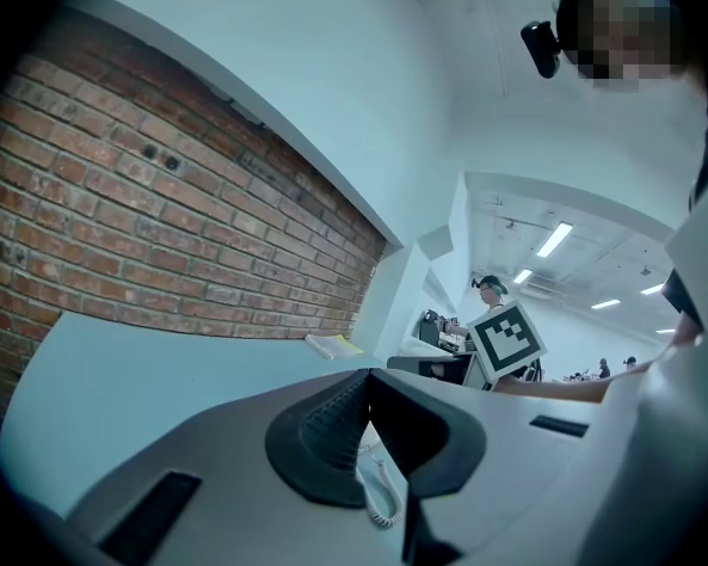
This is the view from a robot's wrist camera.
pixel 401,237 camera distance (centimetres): 101.8
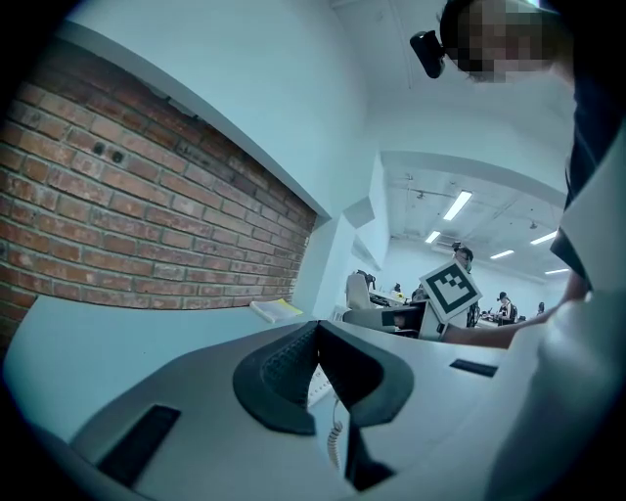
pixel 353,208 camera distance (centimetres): 104.4
